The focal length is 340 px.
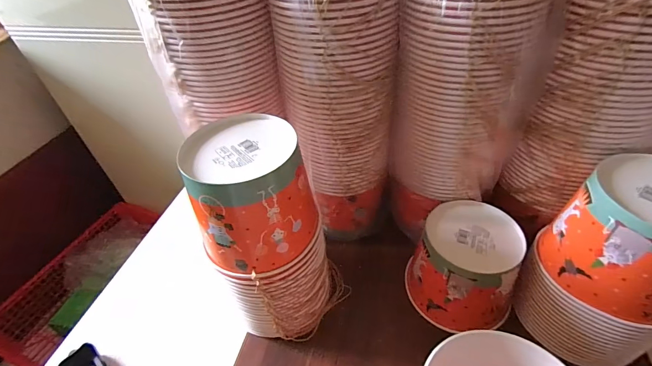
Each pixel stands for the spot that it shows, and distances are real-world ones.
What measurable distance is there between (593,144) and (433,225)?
8.57 inches

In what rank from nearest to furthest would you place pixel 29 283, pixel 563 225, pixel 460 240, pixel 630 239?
pixel 630 239
pixel 563 225
pixel 460 240
pixel 29 283

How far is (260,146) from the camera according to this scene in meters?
0.39

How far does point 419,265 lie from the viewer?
505mm

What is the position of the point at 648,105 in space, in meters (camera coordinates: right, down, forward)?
(0.355, -0.085, 0.369)

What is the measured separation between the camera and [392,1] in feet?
1.28

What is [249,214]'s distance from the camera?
35.4cm

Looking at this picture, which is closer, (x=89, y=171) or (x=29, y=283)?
(x=29, y=283)

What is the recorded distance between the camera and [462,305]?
1.547ft

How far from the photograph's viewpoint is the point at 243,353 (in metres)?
0.51

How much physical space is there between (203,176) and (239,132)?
0.264ft

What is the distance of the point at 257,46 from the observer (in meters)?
0.45

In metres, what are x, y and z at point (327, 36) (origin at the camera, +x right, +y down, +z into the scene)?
(0.002, -0.169, 0.387)

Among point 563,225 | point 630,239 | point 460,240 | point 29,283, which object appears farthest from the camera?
point 29,283

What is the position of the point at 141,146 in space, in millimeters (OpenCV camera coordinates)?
(-695, -137, 1265)

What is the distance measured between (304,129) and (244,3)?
17.6 cm

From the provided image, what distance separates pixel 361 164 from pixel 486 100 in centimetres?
19.4

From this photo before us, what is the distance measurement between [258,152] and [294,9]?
0.17m

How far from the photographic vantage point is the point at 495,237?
47.7 cm

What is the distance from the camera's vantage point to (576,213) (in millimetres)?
391

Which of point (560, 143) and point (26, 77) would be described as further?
point (26, 77)

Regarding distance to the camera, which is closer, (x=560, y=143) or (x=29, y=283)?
(x=560, y=143)

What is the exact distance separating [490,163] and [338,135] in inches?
8.38
